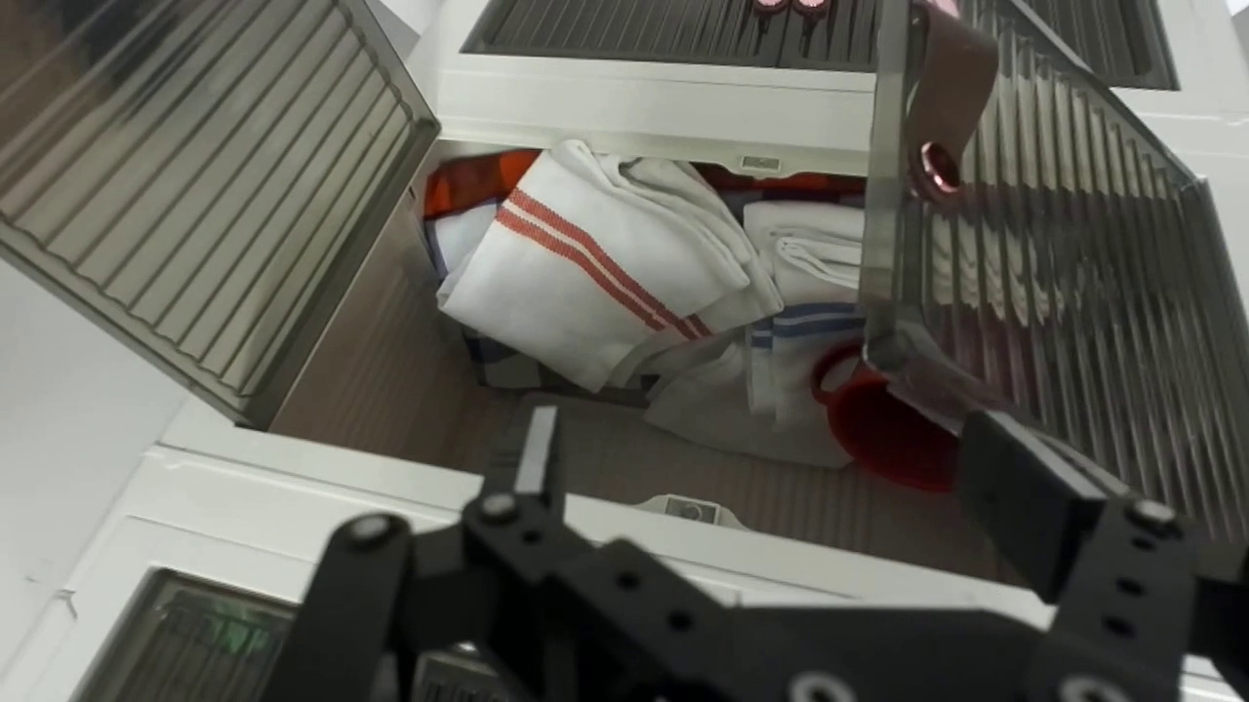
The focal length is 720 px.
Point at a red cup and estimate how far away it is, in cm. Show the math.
Location: (886, 435)
Opposite edges: (819, 363), (947, 491)
Apparent span = sqrt((947 - 819)**2 + (491 - 363)**2) = 181 px
True span ~ 10.4 cm
Depth = focal length * true span / apparent span = 720 * 10.4 / 181 = 41.4 cm
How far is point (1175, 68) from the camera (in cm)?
35.8
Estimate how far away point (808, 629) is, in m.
0.091
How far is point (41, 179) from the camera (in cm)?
23.2
